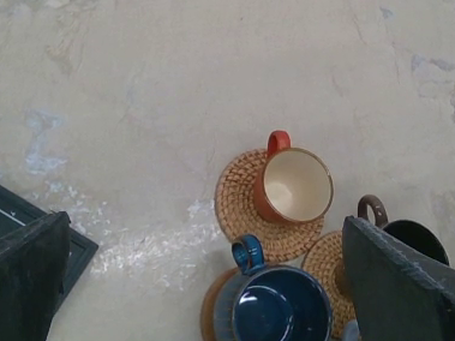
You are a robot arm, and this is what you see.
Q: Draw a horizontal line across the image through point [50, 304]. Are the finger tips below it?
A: no
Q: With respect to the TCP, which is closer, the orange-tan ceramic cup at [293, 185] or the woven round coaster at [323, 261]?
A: orange-tan ceramic cup
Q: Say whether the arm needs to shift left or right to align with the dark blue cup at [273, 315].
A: right
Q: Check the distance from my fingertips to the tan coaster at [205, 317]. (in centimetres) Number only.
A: 25.9
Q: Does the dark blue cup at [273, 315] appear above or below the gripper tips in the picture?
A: below
